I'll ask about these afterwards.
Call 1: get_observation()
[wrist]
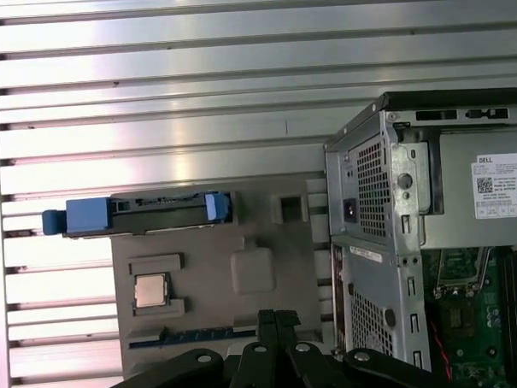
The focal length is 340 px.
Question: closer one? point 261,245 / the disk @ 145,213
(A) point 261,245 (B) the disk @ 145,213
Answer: (B)

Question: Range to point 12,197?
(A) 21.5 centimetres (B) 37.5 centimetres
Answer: (B)

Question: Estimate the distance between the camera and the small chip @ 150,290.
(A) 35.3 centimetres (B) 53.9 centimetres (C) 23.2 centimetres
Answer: (A)

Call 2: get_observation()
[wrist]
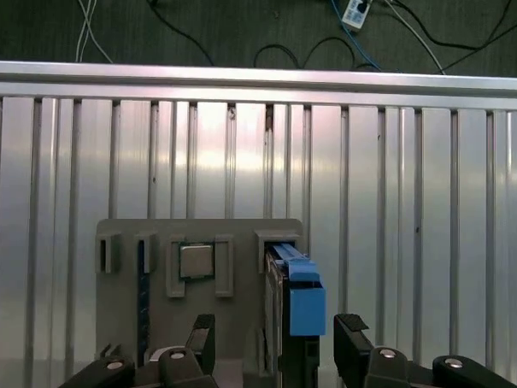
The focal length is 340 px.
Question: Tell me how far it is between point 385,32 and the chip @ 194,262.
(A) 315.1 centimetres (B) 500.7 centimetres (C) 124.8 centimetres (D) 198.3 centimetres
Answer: (C)

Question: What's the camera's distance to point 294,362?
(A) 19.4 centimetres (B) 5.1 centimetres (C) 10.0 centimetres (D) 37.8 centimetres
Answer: (A)

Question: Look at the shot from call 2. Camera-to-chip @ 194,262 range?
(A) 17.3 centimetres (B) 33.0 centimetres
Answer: (B)

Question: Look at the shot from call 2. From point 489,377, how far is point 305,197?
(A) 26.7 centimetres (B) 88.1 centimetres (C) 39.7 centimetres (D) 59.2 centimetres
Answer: (A)

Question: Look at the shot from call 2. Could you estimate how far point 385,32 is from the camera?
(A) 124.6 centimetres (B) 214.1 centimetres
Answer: (A)

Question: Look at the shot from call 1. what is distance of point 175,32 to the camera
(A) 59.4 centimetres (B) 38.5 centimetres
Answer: (B)

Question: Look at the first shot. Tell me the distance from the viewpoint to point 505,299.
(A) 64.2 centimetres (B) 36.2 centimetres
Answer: (B)

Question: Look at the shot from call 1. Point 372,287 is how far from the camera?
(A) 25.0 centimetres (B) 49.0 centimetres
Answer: (A)

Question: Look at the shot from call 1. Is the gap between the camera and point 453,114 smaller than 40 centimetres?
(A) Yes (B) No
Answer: (A)

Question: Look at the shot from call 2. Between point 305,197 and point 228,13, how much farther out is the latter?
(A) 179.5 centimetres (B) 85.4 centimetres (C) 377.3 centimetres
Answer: (B)

